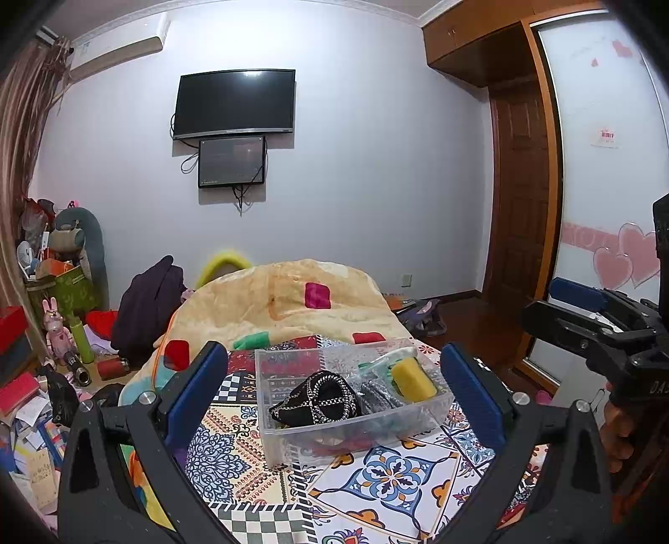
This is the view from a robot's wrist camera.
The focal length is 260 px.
Q1. Would the spot at column 214, row 198 be farther from the viewpoint than the spot at column 469, row 174?
A1. no

Q2. how far away is the spot at column 374, row 175 from the camera in this shot
Give it in centimetres. Number only.
A2. 162

Q3. need distance the spot at column 377, row 252 to the spot at column 469, row 174
Give it in centimetres. Number only.
A3. 109

Q4. which is deeper the spot at column 468, row 288 or the spot at column 485, row 352
A4. spot at column 468, row 288

Q5. Depth of the spot at column 261, row 174 from the viewer? Give it in centimetres. Number only.
A5. 134

Q6. How far is the spot at column 377, row 252 from where the picture was taken? Give it in centimetres. Number only.
A6. 179

Q7. So how far is the spot at column 485, row 352 from the spot at column 214, row 198? Give it in centimetres. Number only.
A7. 191

